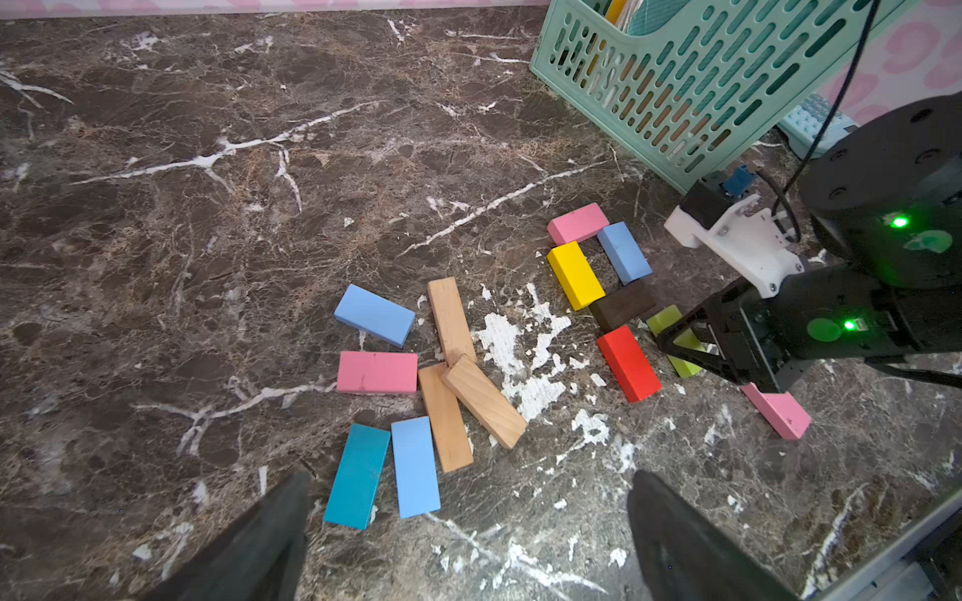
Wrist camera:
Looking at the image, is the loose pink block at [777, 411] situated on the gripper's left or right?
Right.
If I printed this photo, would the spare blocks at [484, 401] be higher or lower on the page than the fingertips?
Higher.
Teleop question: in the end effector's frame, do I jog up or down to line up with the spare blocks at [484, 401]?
Down.
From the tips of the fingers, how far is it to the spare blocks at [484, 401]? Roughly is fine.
170 mm.
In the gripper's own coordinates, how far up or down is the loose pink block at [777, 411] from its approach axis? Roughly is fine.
140 mm down.
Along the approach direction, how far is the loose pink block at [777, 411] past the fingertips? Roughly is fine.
171 mm.
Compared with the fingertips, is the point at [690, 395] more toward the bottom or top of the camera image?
Top.
